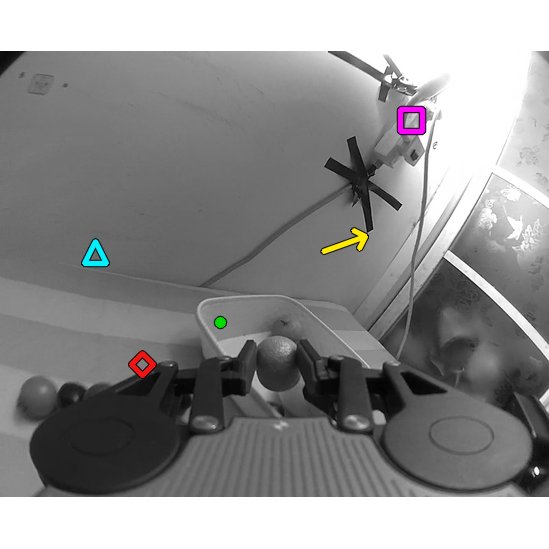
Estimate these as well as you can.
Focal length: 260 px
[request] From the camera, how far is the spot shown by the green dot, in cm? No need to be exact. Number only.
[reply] 28
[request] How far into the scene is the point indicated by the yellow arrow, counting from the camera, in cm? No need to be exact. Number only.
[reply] 50
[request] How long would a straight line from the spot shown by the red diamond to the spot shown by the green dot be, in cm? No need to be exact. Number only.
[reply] 10
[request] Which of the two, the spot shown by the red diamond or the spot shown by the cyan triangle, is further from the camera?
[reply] spot shown by the cyan triangle
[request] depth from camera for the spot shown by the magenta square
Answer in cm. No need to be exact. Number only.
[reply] 31
